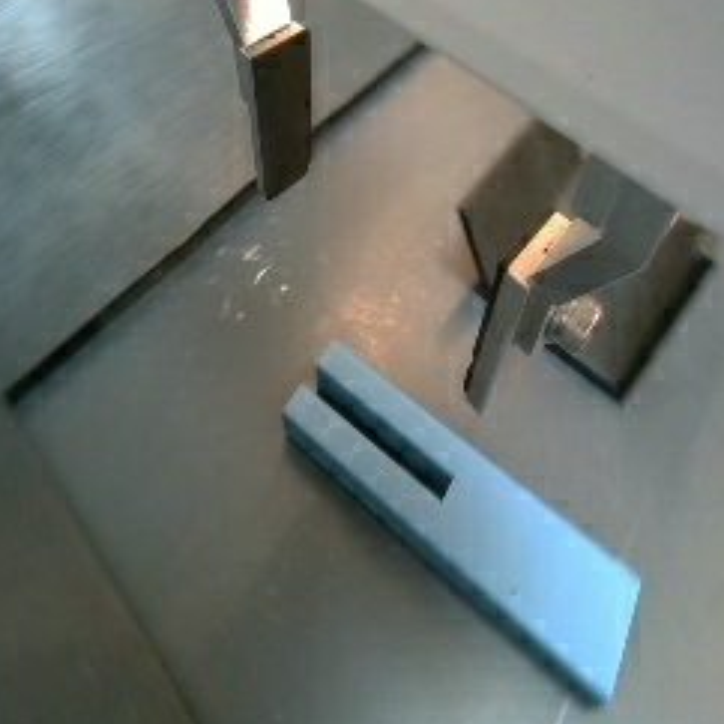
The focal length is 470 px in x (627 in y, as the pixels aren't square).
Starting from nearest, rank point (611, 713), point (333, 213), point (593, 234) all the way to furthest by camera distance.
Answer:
point (593, 234), point (611, 713), point (333, 213)

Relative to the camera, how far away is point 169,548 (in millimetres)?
197

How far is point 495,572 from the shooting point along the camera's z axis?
183 millimetres

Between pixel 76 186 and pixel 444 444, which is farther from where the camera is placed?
pixel 76 186

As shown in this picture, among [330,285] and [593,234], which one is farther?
[330,285]

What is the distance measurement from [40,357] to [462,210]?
221 millimetres

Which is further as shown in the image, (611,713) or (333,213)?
(333,213)

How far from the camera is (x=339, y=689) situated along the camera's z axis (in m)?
0.176

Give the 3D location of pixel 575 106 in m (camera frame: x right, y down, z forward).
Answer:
(0.030, -0.027, 0.067)

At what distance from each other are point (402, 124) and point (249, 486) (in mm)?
228

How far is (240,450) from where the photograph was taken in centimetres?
21.9

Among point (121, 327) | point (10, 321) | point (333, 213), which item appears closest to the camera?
point (10, 321)

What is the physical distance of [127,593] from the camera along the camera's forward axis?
188 millimetres

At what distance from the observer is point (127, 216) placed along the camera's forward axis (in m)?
0.248

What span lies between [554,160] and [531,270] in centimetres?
22.1

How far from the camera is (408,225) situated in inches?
11.46

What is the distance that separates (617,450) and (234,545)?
18.1 centimetres

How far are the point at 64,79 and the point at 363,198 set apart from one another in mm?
171

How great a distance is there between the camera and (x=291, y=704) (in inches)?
6.83

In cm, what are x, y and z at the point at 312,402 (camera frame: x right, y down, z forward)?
(-2.3, 1.4, 21.5)

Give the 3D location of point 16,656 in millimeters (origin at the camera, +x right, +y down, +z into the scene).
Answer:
(-107, 69, 140)

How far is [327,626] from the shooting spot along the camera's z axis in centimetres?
18.6

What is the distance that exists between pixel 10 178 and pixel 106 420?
3.93 inches
